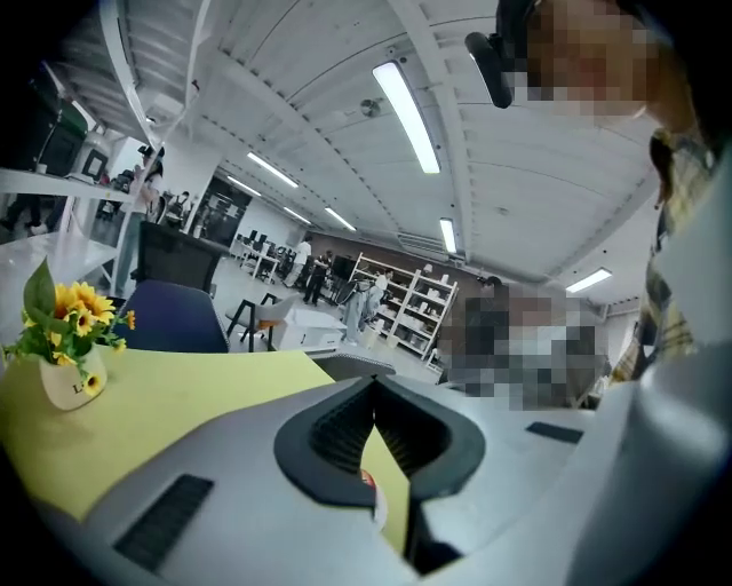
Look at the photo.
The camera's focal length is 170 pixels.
Which is further off, the spot at (x=394, y=327) or the spot at (x=398, y=177)? Format: JSON Answer: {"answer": "spot at (x=394, y=327)"}
The spot at (x=504, y=192) is how far from the camera? [m] Format: JSON Answer: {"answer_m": 1.70}
depth check: the spot at (x=404, y=300) vs the spot at (x=304, y=330), which is farther
Format: JSON Answer: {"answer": "spot at (x=404, y=300)"}
Which is farther from the spot the photo was taken from, the spot at (x=287, y=270) or the spot at (x=224, y=383)? Format: JSON Answer: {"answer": "spot at (x=287, y=270)"}
Find the distance between the spot at (x=224, y=383) and the spot at (x=398, y=177). [m] Format: JSON Answer: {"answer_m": 3.12}
